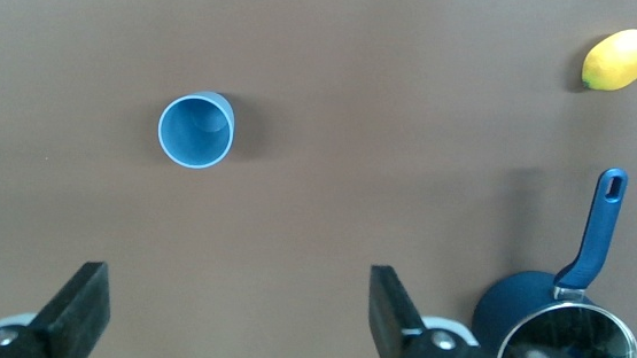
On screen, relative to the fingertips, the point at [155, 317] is lower.
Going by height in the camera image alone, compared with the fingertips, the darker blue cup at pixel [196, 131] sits higher.
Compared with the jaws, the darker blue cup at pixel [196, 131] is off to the left.
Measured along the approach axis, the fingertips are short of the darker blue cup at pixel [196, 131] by 0.400 m.
